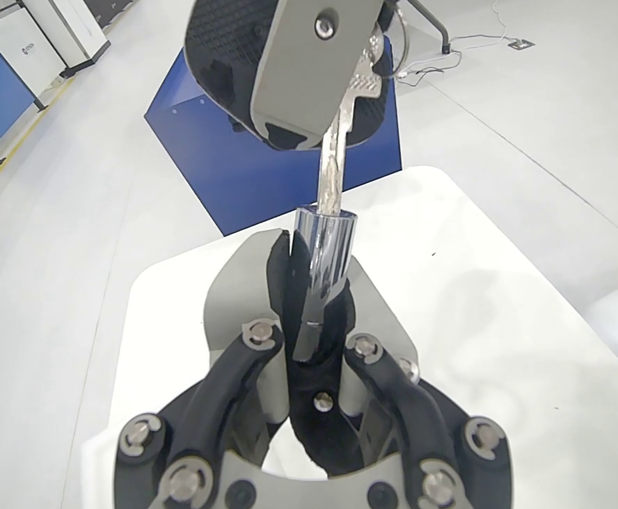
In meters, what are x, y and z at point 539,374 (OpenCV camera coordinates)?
(0.243, 0.126, 0.334)

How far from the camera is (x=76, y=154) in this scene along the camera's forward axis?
2858 mm

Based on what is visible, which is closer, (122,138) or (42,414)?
(42,414)

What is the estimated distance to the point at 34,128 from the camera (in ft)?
12.44

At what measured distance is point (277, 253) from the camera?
11.4 cm

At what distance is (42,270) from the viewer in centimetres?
186.8

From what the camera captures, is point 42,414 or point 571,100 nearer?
point 42,414

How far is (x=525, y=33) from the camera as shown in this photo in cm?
218.8

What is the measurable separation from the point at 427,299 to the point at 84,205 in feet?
8.08

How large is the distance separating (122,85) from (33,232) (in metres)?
2.39

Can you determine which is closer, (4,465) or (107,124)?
(4,465)

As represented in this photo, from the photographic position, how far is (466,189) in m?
1.41

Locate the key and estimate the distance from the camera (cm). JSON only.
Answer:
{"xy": [338, 160], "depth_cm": 10.2}

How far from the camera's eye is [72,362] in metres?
1.35

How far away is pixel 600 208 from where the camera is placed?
1.17 metres

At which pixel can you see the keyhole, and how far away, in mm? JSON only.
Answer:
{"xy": [329, 211], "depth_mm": 105}

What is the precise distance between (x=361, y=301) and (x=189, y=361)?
1.424 feet

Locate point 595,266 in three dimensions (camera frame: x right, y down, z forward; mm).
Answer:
(943, 39, 1039)

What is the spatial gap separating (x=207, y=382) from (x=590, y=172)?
1.73m
